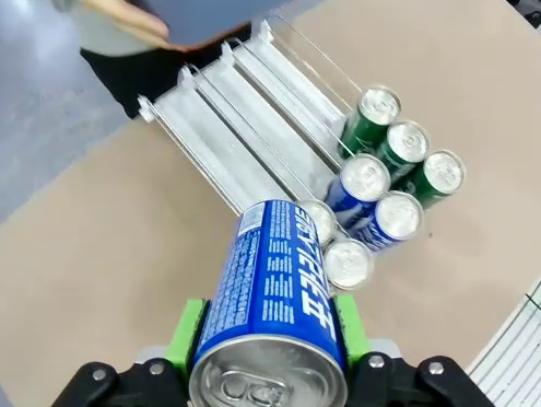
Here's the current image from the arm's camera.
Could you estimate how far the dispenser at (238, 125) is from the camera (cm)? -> 55.5 cm
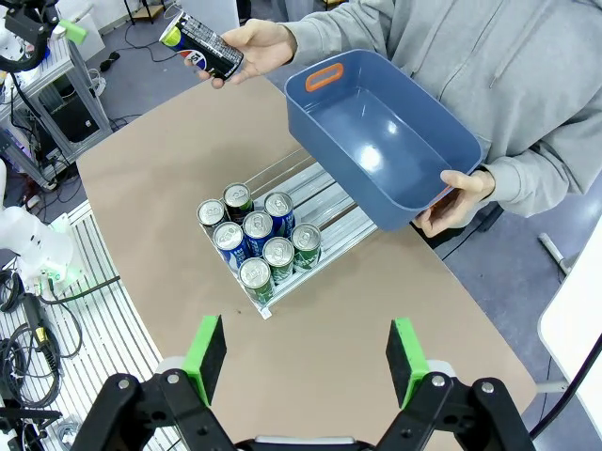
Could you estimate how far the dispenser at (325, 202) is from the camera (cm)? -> 74.4 cm
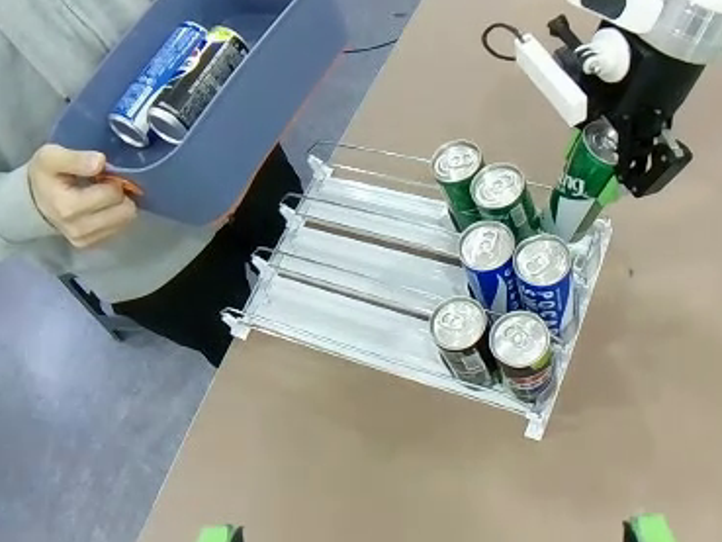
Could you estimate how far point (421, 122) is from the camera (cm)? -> 89.0 cm
